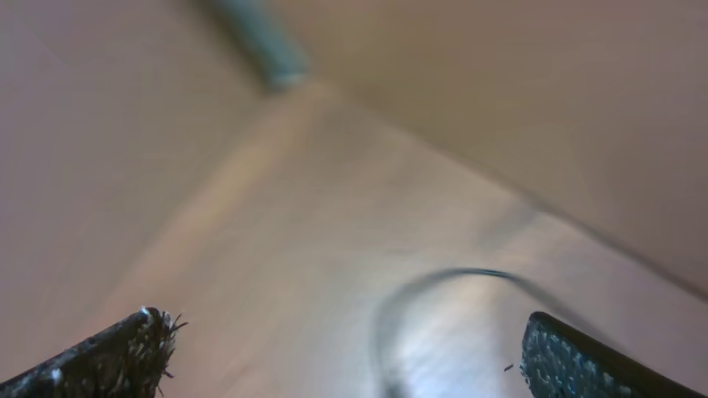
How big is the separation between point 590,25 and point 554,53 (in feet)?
0.08

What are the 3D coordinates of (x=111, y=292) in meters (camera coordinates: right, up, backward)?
(-0.349, -0.138, -0.517)

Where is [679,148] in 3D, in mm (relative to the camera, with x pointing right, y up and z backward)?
(158, 23, -171)

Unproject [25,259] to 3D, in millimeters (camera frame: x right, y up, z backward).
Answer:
(-394, -75, -432)

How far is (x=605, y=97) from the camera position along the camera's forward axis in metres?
0.18

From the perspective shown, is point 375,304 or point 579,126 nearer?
point 579,126

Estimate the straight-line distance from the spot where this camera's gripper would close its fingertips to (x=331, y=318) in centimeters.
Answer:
29.7

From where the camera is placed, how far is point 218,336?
42.0 cm

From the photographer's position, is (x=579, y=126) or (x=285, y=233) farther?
(x=285, y=233)

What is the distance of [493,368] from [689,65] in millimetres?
259

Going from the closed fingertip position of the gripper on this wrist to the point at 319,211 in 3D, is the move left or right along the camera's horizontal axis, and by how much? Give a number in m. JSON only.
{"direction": "left", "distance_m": 0.038}

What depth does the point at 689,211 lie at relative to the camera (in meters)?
0.20

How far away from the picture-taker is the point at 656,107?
0.16 m

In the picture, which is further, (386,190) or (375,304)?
(386,190)

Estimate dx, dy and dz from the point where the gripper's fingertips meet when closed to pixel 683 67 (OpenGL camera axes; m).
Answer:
(0.128, 0.085, -0.042)

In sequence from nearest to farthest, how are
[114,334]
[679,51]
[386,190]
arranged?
[114,334] < [679,51] < [386,190]

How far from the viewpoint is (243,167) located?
0.51 metres

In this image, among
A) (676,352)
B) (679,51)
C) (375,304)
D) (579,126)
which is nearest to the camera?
(679,51)

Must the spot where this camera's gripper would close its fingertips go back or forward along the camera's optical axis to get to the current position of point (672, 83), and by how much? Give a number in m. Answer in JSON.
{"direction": "forward", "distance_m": 0.051}

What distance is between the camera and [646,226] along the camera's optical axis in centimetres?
24.6

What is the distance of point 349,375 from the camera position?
347 mm

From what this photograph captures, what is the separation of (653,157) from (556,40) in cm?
8.4

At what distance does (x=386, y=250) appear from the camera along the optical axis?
38.3 cm

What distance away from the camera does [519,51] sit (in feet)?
0.62

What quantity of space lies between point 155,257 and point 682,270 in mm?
582

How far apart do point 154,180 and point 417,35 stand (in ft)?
1.35

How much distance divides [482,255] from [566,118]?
169 millimetres
